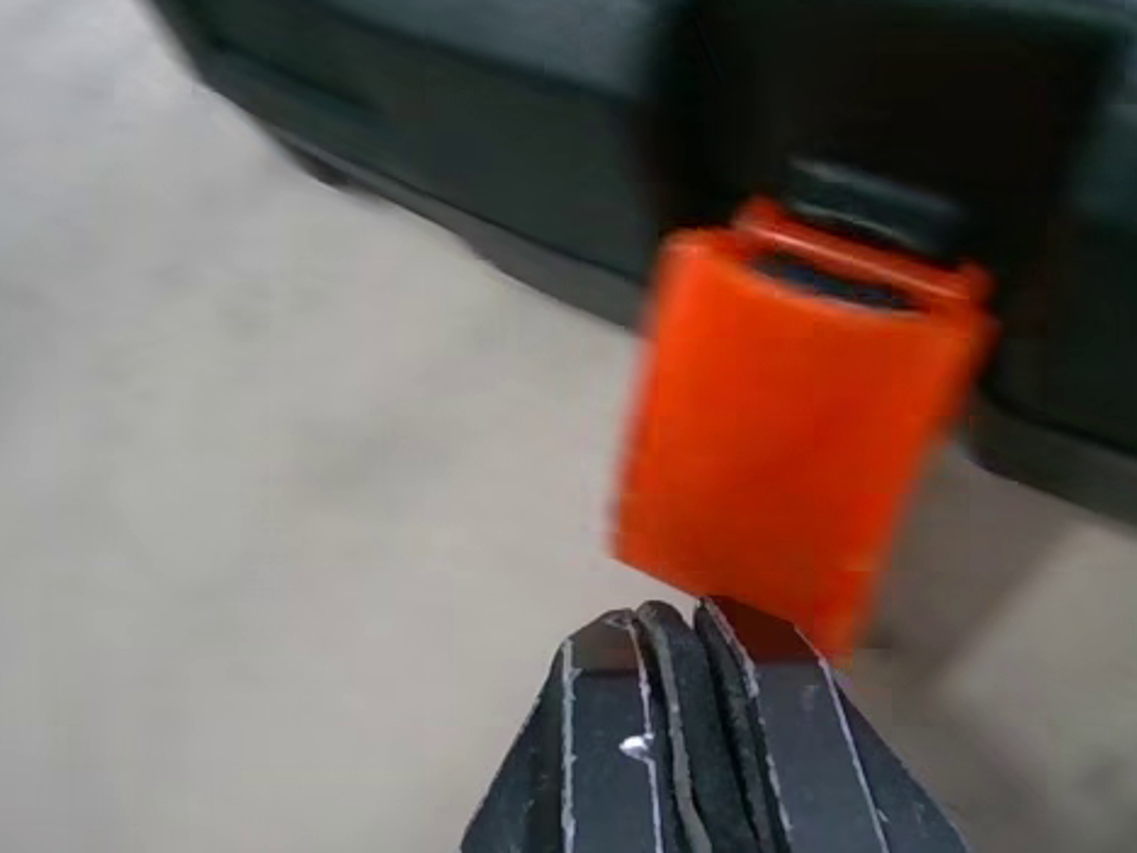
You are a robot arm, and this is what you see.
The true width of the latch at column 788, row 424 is 2.6 cm.
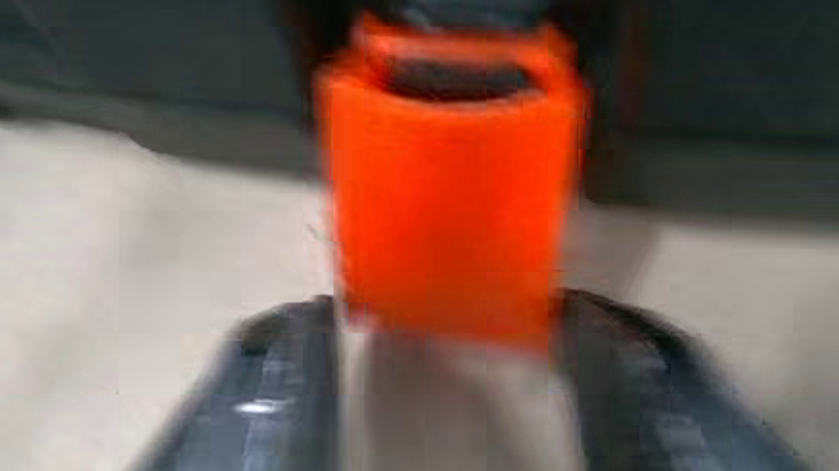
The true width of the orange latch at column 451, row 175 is 2.8 cm.
